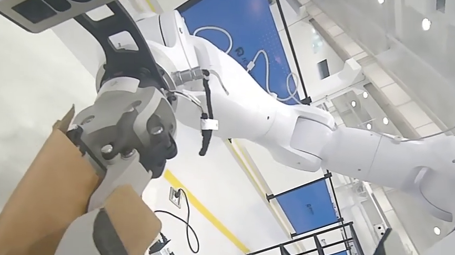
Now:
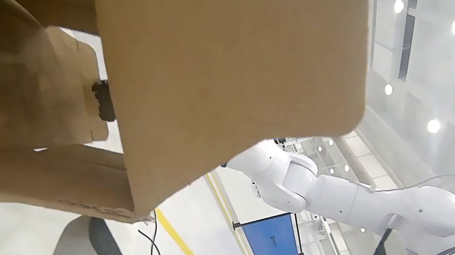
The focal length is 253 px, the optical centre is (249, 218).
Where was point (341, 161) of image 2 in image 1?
[378, 114]
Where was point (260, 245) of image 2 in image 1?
[297, 215]
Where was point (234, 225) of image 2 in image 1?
[268, 197]
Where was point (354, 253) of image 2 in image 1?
[400, 212]
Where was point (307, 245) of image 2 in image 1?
[348, 208]
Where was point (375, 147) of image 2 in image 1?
[416, 93]
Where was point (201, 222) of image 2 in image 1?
[234, 198]
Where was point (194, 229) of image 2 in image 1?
[228, 205]
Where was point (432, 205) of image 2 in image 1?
out of view
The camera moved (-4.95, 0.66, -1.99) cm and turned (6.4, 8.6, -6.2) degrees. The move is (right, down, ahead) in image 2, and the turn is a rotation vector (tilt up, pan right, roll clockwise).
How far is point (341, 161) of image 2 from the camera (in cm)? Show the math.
Match in image 1: (378, 114)
Lens distortion: small
With the camera's turn undone = (378, 114) rotated by (-6.4, -8.6, 6.2) degrees = (338, 162)
Parallax in x = 338 - 341 = -3 px, too small to triangulate
Depth by eye ~ 555.4 cm
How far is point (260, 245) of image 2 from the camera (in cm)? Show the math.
Match in image 1: (297, 215)
Lens distortion: small
With the camera's turn undone = (297, 215) rotated by (-6.4, -8.6, 6.2) degrees = (257, 246)
Parallax in x = 257 - 260 = -3 px, too small to triangulate
Depth by eye ~ 431.4 cm
